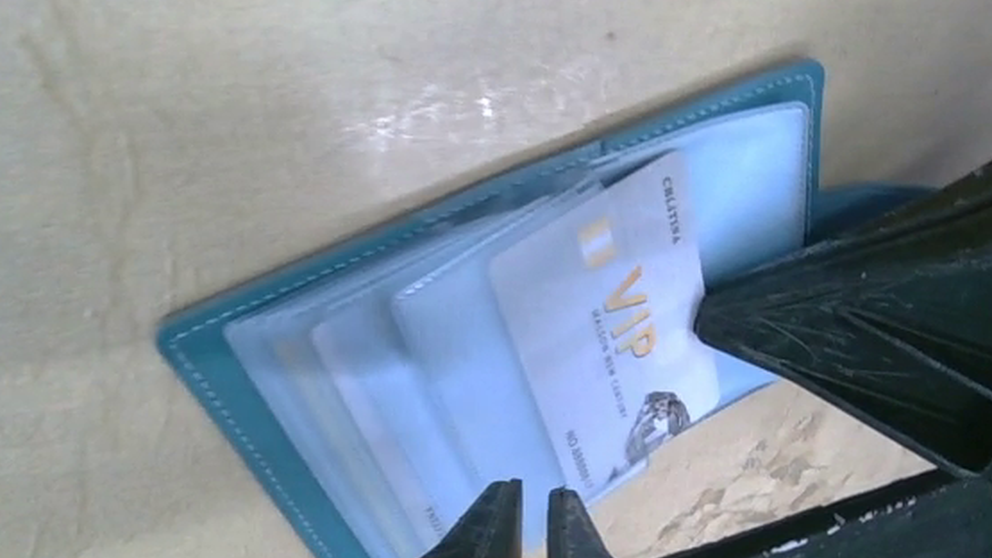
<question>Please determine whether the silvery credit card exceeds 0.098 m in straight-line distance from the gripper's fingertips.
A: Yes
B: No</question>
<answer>B: No</answer>
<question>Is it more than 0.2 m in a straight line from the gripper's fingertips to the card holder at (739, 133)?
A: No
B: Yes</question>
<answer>A: No</answer>
